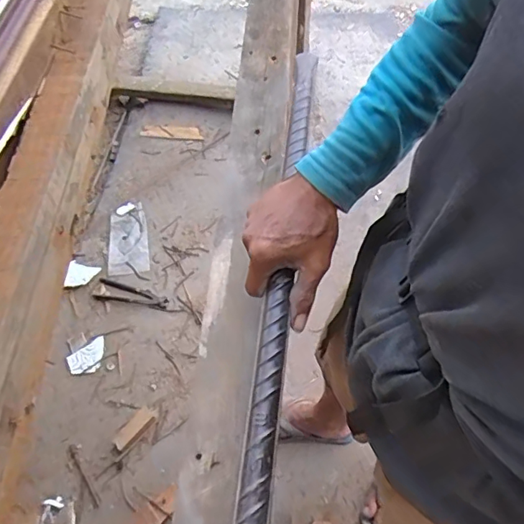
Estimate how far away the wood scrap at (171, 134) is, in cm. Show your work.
Opposite edges: (140, 133), (203, 136)
True span ≈ 22.9 cm
Apparent span = sqrt((203 - 140)^2 + (136 - 133)^2) = 63 px
Focal length ≈ 500 px
Depth = focal length * true span / apparent span = 500 * 22.9 / 63 = 181.7 cm
